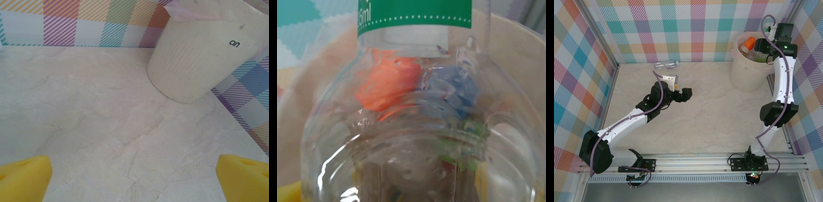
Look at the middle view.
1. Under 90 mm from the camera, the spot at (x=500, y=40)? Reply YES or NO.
NO
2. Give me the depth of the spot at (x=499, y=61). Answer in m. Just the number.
0.226
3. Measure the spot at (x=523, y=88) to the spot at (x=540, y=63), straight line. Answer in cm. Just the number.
3.6
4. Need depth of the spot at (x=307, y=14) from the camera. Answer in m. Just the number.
0.291
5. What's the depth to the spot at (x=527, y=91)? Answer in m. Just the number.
0.208
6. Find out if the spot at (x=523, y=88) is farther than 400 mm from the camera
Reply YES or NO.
NO
